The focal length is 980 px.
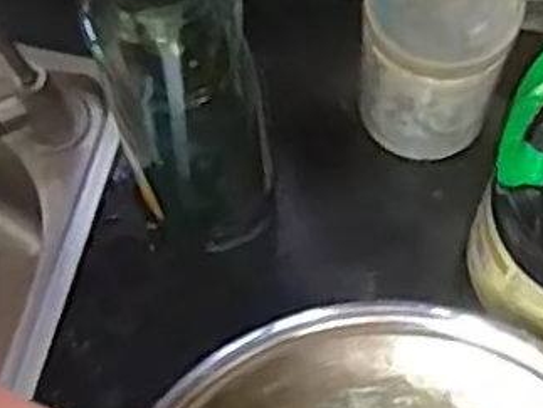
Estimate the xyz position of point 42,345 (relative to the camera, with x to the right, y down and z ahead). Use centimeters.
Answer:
(-13.1, 8.2, 57.8)

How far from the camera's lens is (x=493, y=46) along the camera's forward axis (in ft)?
1.623

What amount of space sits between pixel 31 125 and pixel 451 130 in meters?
0.263

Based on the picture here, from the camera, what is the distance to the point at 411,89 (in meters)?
0.520

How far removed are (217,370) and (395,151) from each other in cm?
21.2

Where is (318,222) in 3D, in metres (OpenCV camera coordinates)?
(0.029, 0.011, 0.593)

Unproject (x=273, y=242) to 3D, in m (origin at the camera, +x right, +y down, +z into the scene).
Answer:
(0.001, 0.023, 0.594)

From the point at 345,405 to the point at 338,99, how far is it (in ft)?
0.771

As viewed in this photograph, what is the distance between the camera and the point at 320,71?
0.685 metres

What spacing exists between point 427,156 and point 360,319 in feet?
0.566

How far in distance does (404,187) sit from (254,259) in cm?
10.2

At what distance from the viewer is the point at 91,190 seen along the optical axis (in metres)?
0.604

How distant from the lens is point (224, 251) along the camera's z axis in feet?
1.956

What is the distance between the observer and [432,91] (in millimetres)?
517

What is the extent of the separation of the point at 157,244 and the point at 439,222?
171 millimetres

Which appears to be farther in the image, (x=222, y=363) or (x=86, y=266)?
(x=86, y=266)

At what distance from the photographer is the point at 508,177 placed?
0.460 metres

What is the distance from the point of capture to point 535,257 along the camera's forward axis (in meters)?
0.459

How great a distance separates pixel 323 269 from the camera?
593mm
